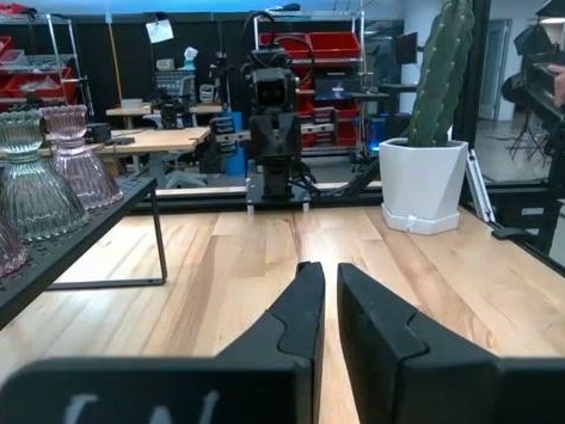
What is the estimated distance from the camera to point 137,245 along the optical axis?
61.9cm

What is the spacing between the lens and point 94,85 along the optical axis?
14.358ft

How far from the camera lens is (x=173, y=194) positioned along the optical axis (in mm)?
845

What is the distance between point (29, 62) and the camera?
408.7 centimetres

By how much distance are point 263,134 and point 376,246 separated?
23.9 centimetres

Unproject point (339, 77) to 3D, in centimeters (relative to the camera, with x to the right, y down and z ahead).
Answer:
(69.1, -161.8, 462.8)

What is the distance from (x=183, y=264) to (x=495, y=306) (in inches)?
15.90

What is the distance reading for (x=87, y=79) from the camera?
4348 mm

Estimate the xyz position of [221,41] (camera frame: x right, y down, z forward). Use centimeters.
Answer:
(-71.9, -202.7, 462.7)

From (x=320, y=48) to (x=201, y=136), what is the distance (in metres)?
2.875

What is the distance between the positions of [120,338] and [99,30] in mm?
4771

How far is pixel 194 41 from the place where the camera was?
4.619m

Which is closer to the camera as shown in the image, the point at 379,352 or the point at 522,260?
the point at 379,352

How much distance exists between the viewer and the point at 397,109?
361.9cm

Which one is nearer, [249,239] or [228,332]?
[228,332]

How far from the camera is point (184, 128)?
2866 millimetres

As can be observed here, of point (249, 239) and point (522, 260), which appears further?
point (249, 239)

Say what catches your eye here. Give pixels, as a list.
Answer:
- glass cups [25,177]
